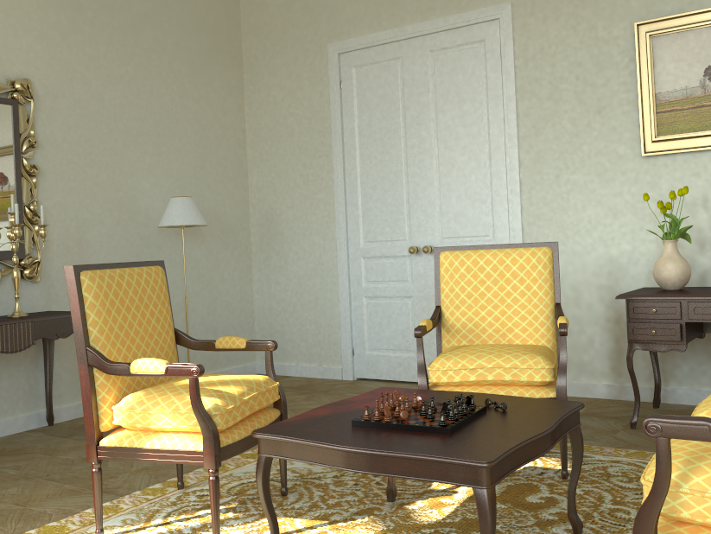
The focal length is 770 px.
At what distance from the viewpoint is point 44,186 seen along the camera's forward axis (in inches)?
204

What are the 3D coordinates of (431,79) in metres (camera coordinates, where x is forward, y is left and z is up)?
(5.90, -0.59, 1.45)

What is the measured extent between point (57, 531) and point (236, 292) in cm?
376

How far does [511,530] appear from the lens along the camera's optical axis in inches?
116

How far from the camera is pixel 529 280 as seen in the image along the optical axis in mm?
4058

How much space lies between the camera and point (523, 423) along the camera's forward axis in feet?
8.47

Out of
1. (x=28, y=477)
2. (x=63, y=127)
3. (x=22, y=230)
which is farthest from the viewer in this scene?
(x=63, y=127)

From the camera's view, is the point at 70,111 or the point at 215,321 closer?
the point at 70,111

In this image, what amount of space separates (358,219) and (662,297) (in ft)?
8.88

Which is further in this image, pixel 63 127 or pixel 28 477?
pixel 63 127

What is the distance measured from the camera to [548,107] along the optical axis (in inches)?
212

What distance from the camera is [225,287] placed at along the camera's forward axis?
263 inches

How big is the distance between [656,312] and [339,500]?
2135 mm

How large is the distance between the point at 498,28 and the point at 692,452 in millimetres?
4293

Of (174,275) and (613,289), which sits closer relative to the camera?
(613,289)

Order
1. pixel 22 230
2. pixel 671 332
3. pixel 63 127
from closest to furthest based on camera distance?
pixel 671 332 < pixel 22 230 < pixel 63 127

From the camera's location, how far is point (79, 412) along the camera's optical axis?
537cm

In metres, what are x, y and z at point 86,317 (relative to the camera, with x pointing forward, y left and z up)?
(3.03, 1.07, -0.20)

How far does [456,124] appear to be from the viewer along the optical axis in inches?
228

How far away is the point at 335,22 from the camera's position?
20.8 ft

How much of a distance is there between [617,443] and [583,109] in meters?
2.32

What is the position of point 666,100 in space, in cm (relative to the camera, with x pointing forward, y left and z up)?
(495, -200, 107)

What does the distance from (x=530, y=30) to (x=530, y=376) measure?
2919mm
